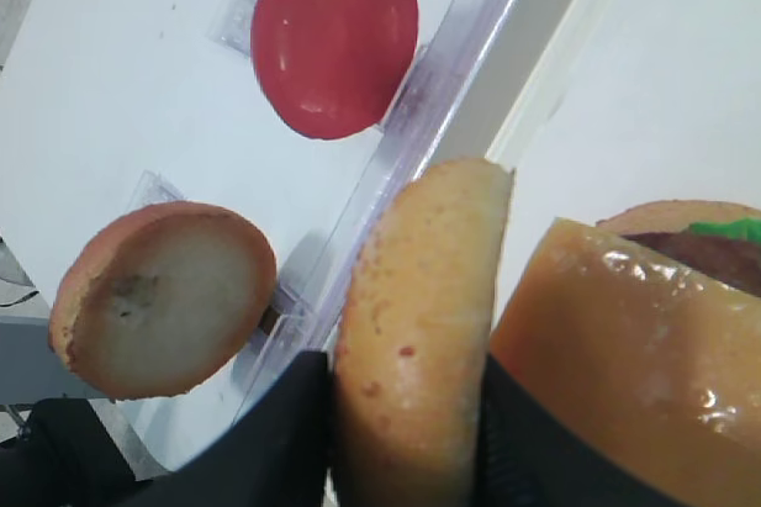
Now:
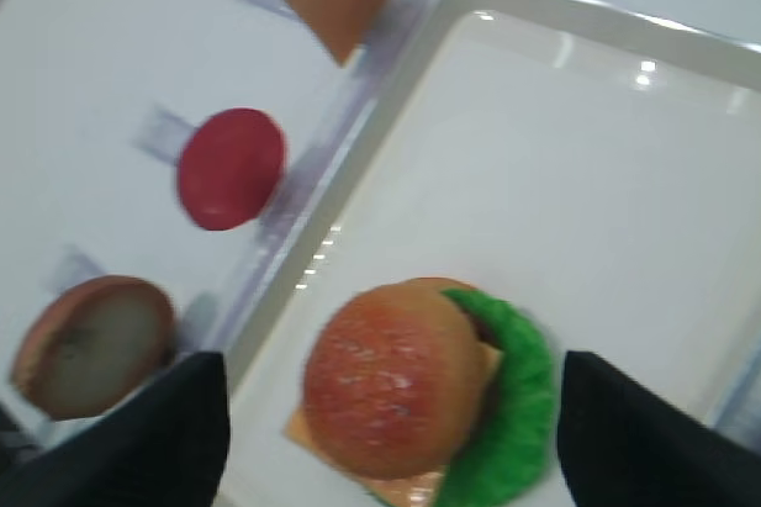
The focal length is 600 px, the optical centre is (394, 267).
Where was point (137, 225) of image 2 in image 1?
[229, 147]
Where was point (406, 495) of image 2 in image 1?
out of view
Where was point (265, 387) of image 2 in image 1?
hidden
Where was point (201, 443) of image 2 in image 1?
on the gripper
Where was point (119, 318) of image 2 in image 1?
[192, 263]
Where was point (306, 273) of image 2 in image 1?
hidden
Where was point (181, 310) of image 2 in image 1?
[282, 256]
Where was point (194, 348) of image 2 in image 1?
[297, 307]
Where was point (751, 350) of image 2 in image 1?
out of view
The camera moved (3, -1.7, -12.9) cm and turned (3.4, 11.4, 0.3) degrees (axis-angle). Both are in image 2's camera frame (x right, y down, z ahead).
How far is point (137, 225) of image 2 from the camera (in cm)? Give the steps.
Same point in image 1: (229, 147)
Lens distortion: small
Without the rotation = (229, 147) rotated by (-3.4, -11.4, -0.3) degrees = (93, 177)
Shift in y = 177 − 225 = -48 px
Pixels from centre = 177 − 267 = -90 px
Depth = (focal length × move down − pixels from centre × move ahead) ÷ shift = (600 × (-1.7) − (-90) × (-12.9)) ÷ (-48) = (-1020 − 1161) ÷ (-48) = -2181 ÷ (-48) = 45.4 cm
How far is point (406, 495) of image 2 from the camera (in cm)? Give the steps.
Same point in image 1: out of view, so can't triangulate
Estimated depth ≈ 28.2 cm
